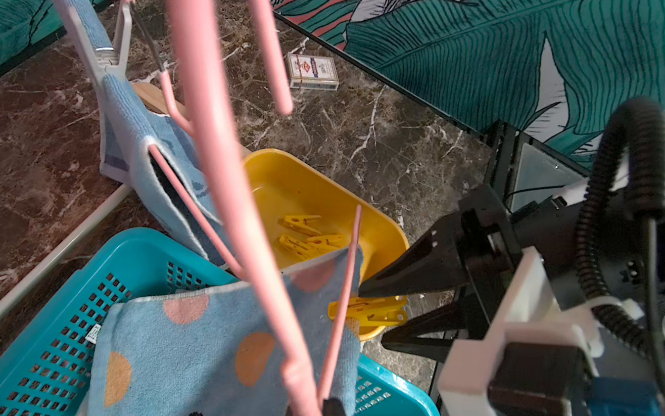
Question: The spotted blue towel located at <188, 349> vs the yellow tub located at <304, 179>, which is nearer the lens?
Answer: spotted blue towel

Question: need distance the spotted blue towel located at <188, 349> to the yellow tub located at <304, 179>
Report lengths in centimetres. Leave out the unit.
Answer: 24.3

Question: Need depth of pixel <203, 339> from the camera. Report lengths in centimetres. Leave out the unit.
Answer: 29.8

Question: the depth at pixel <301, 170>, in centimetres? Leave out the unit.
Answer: 44.9

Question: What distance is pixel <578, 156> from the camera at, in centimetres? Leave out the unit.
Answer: 72.4

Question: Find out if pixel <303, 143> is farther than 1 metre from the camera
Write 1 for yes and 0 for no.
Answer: 0

